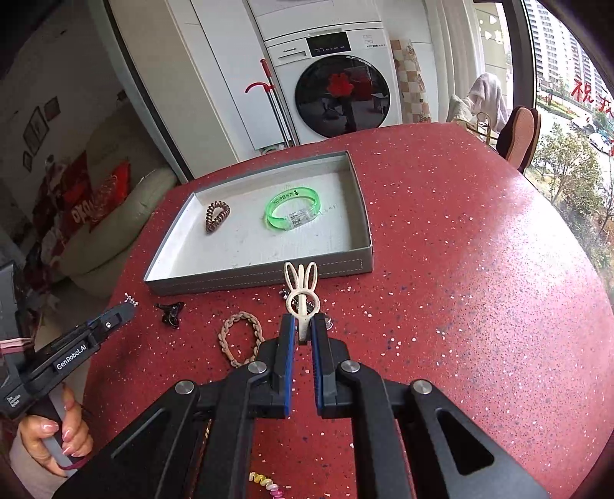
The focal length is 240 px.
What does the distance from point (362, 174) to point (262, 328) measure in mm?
269

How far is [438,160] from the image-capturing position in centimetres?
31.8

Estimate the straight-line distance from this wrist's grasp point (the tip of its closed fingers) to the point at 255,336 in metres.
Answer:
0.098

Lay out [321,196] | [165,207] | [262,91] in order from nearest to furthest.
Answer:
[321,196] < [165,207] < [262,91]

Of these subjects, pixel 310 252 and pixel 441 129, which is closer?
pixel 310 252

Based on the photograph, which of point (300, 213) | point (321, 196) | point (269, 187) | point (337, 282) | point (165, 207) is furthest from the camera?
point (165, 207)

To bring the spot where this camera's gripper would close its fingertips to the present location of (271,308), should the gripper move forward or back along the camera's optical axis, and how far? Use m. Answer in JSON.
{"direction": "forward", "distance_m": 0.105}

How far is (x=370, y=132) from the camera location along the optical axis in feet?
1.455

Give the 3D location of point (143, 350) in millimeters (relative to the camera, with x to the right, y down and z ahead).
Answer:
(-204, 115, 242)

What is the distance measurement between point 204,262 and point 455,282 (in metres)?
0.303

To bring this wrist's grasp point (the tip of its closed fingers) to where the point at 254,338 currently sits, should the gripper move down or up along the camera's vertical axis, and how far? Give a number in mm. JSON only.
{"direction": "down", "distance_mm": 37}

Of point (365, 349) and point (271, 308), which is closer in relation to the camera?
point (365, 349)

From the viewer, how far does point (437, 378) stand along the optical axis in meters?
0.146

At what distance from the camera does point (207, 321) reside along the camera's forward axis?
0.805ft

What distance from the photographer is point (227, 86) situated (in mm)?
944

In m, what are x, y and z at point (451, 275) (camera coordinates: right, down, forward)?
(0.148, 0.012, 0.197)

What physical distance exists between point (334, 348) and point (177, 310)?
9.38 inches

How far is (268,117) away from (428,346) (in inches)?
51.30

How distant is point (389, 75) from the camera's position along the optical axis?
858 mm

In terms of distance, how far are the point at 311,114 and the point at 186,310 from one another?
3.824 feet

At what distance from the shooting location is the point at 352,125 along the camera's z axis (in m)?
1.095

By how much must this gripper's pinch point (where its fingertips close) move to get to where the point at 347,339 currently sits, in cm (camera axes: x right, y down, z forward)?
(3.9, 3.0, 6.2)

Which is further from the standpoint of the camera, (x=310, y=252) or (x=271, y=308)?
(x=310, y=252)

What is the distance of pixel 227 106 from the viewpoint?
95.8 cm

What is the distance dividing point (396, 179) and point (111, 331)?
39.7cm

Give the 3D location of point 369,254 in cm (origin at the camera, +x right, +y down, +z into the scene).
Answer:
(6.2, -0.7, 20.7)

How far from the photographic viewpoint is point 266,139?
47.66 inches
